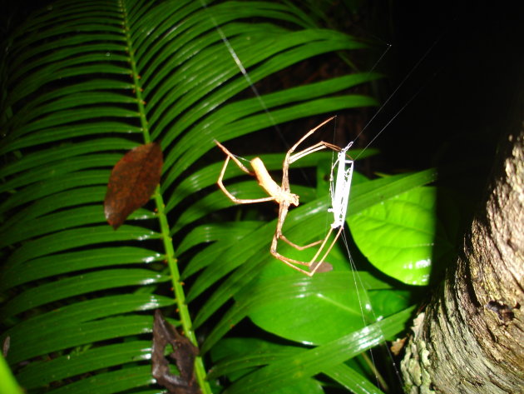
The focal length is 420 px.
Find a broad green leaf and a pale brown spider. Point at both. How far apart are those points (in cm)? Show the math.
Broad green leaf: at (402, 235), depth ~ 15.5 cm
Pale brown spider: at (286, 200), depth ~ 15.7 cm
Gap in the image plane ~ 4.4 cm
Depth gap = 15.7 - 15.5 = 0.2 cm
Straight-line distance = sqrt(gap in the image plane**2 + depth gap**2) = sqrt(4.4**2 + 0.2**2) = 4.4 cm
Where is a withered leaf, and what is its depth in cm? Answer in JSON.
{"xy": [132, 182], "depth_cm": 19.3}
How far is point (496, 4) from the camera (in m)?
0.194
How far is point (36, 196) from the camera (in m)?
0.184
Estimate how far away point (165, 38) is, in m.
0.209
